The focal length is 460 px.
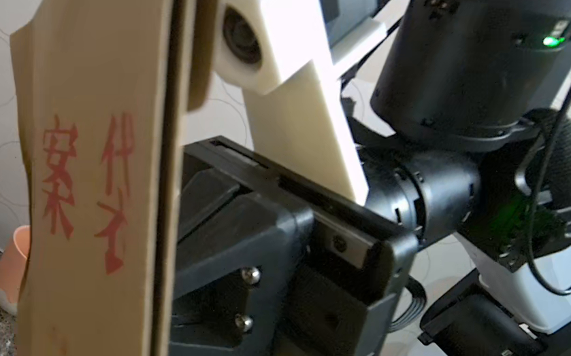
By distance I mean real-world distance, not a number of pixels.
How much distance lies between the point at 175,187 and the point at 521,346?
0.463m

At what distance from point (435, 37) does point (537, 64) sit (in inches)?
1.38

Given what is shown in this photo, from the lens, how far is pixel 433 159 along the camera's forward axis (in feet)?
0.787

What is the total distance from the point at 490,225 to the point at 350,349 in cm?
13.1

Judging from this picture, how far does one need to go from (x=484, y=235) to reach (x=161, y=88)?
242mm

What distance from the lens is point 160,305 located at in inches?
2.70

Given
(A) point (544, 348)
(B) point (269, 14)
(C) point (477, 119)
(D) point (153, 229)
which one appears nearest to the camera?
(D) point (153, 229)

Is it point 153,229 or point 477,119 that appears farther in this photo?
point 477,119

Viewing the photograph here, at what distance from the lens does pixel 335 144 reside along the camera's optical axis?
0.168 meters

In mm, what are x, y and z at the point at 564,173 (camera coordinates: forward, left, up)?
(271, -123, 0)

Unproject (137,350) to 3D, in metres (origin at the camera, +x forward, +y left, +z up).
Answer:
(0.070, 0.024, -0.026)

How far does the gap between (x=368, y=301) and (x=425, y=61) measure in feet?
0.335

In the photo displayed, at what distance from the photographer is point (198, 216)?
6.55 inches

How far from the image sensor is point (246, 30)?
141mm

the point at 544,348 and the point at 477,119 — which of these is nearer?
the point at 477,119

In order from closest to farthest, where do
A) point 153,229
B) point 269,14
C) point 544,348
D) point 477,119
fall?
point 153,229, point 269,14, point 477,119, point 544,348

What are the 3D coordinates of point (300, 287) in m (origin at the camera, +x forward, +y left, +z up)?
(0.178, -0.004, -0.039)

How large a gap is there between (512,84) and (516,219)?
7.7 centimetres

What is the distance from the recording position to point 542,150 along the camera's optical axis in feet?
0.815

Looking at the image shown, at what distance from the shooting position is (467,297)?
1.604 feet

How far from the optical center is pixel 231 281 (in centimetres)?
17.1

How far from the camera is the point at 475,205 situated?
26.8cm
